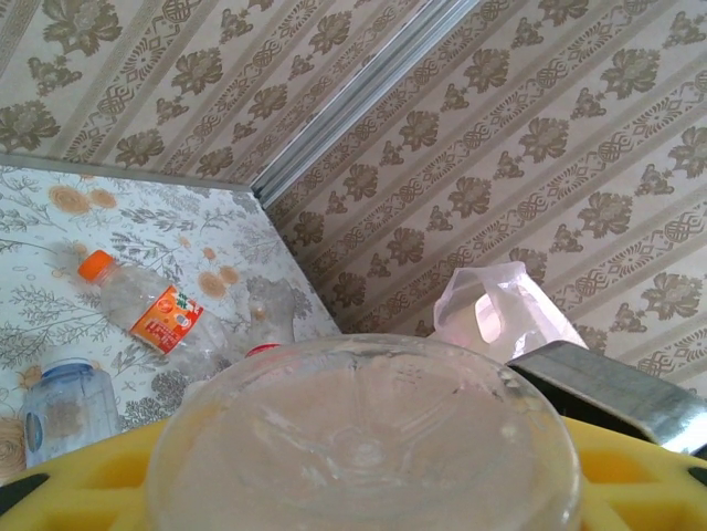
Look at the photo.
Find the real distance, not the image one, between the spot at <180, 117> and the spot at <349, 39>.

My estimate is 26.9cm.

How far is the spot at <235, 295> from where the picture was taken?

Approximately 57.5cm.

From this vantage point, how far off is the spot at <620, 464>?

6.5cm.

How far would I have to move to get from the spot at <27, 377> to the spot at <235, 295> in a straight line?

26.6cm

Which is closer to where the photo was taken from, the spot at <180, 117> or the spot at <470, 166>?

I'd say the spot at <180, 117>.

